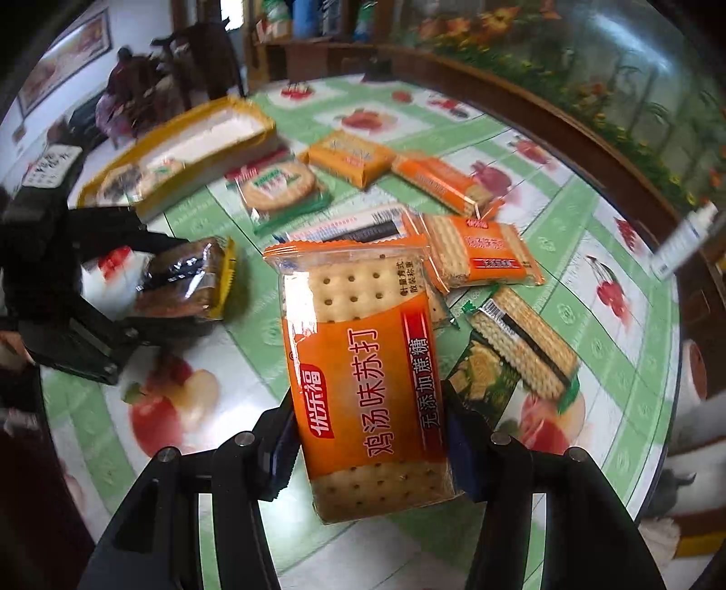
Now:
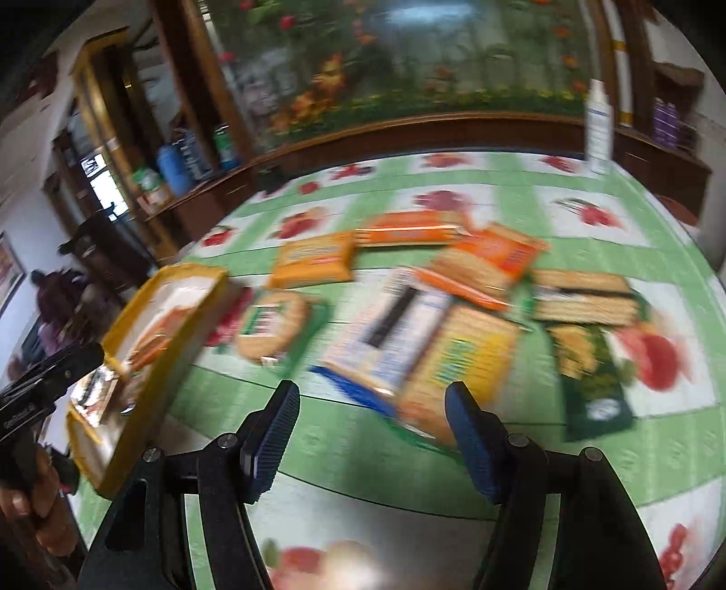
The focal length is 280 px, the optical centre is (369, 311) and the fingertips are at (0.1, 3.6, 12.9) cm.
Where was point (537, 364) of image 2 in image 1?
[441, 357]
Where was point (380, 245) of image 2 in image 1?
[405, 178]
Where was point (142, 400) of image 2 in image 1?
[150, 197]
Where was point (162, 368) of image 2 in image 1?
[180, 178]
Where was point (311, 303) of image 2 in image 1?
[317, 189]
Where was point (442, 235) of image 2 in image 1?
[461, 204]
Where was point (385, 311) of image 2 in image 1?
[355, 227]
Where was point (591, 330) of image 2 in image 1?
[507, 373]
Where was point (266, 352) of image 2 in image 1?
[257, 206]
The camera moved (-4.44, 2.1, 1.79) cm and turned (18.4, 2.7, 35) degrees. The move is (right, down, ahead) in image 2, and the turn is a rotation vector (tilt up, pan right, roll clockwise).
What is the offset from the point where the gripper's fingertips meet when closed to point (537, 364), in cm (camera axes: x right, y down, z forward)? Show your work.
Same point in image 1: (441, 357)
Lens distortion: too large to triangulate
Depth ≈ 15.8 cm
Right of the camera ≈ 11.0 cm
Down from the camera ≈ 3.4 cm
From the fingertips = (right, down, depth) - fingertips = (11.0, 3.4, 15.8) - (0.1, 3.6, 12.9) = (10.9, -0.2, 2.9) cm
Between the fingers? no
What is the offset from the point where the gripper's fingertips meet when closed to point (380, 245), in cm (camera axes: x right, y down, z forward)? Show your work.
Same point in image 1: (405, 178)
Lens distortion: too large to triangulate
Depth ≈ 26.9 cm
Right of the camera ≈ 1.1 cm
Down from the camera ≈ -6.5 cm
From the fingertips = (right, down, depth) - fingertips = (1.1, -6.5, 26.9) - (0.1, 3.6, 12.9) = (1.0, -10.1, 14.0) cm
Between the fingers? no
